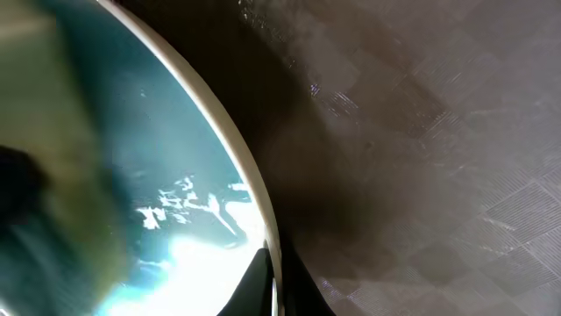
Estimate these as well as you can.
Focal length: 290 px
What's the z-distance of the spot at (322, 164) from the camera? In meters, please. 0.080 m
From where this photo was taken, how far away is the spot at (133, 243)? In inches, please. 4.6 in
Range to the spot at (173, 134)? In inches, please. 3.6 in
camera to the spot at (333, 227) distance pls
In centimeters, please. 8.7 cm
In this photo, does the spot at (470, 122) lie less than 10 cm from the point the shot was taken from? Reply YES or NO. YES
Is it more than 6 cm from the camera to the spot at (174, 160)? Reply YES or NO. YES
